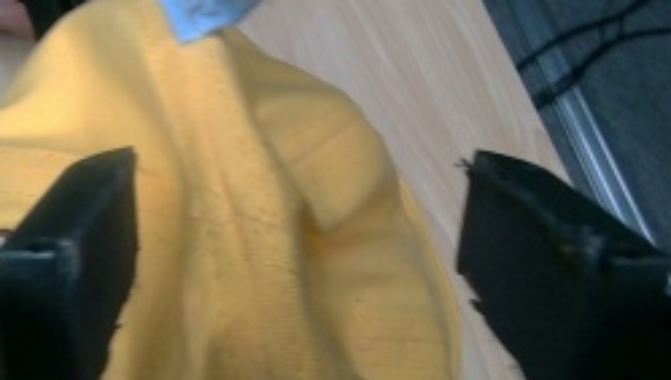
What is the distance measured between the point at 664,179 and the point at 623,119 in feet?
0.488

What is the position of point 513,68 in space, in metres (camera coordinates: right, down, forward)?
(0.151, -0.106, 0.534)

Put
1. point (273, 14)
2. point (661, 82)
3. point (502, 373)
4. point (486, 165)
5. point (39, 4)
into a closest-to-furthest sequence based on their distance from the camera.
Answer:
point (486, 165)
point (39, 4)
point (502, 373)
point (273, 14)
point (661, 82)

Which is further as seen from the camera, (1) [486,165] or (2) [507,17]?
(2) [507,17]

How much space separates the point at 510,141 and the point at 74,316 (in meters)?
0.476

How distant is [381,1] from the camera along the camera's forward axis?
518 millimetres

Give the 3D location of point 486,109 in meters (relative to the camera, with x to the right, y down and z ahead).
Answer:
(0.122, -0.068, 0.510)

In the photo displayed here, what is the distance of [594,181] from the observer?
1309mm

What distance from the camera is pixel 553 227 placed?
80mm

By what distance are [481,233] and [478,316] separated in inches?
14.35

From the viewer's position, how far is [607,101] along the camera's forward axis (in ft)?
4.609

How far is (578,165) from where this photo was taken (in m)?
1.312

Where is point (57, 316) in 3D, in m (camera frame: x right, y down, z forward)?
(-0.032, 0.015, 0.064)

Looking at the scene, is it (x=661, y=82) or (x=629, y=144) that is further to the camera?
(x=661, y=82)

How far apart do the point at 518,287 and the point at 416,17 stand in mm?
467

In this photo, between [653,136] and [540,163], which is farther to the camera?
[653,136]

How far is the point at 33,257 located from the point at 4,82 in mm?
392

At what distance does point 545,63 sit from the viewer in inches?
54.68

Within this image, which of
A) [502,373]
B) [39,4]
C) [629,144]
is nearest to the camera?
[39,4]

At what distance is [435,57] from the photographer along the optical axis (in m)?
0.513

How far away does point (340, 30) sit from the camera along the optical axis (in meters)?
0.493

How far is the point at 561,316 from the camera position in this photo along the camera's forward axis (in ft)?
0.256

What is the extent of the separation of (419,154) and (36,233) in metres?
0.422
